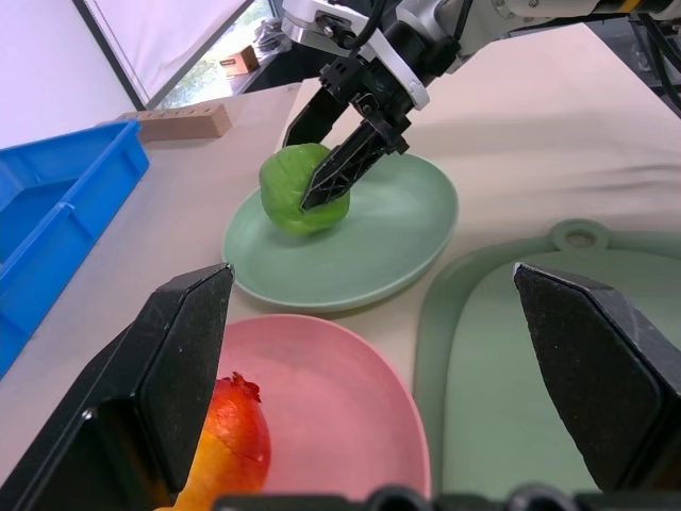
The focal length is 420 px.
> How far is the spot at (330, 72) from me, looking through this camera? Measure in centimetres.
Approx. 30.1 cm
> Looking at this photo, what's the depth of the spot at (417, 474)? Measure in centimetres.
Approx. 18.8 cm
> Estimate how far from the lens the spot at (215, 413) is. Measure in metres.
Approx. 0.206 m
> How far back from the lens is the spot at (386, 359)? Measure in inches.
Approx. 9.3 in
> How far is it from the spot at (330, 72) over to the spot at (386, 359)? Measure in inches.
Approx. 8.0 in
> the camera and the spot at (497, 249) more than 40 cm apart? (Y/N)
N
